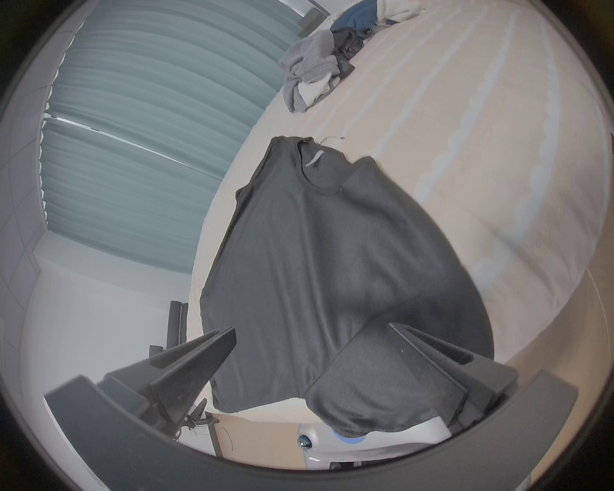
range to pixel (413, 202) (metres) ... 0.118
range to pixel (327, 372) (metres) ... 0.124
range to pixel (316, 297) (metres) ... 0.158
range to pixel (187, 188) (metres) ... 1.425
range to pixel (389, 253) (metres) ... 0.117
